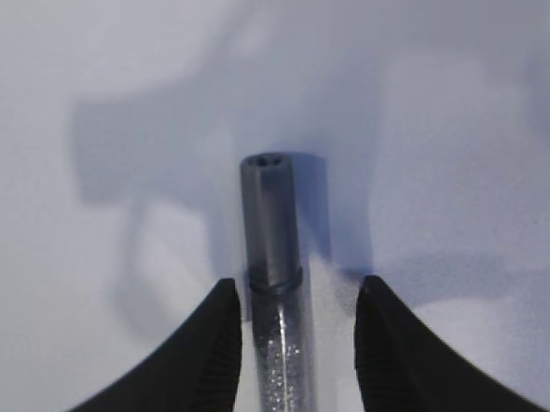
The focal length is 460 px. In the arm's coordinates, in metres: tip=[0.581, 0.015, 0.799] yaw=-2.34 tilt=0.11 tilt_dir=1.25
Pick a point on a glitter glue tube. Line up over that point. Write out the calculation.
Glitter glue tube: pixel (277, 307)
Where the gripper would land: (296, 290)
Error right in the picture ≈ -0.003 m
Error up in the picture ≈ 0.006 m (as if seen from straight overhead; perspective puts the point's pixel below the landing spot)
Picture right, in the arm's axes = (cos(yaw), sin(yaw)) = (cos(-2.34), sin(-2.34)) = (-0.696, -0.718)
Picture up, in the arm's axes = (-sin(yaw), cos(yaw)) = (0.718, -0.696)
Move = error right * picture right + error up * picture up = -0.003 * (-0.696, -0.718) + 0.006 * (0.718, -0.696) = (0.006, -0.002) m
Goal = tip + move = (0.581, 0.015) + (0.006, -0.002) = (0.587, 0.013) m
Distance to move = sqrt(0.006^2 + (-0.002)^2) = 0.006 m
Lined up before moving (within 0.02 m)? 0.006 < 0.02, so yes
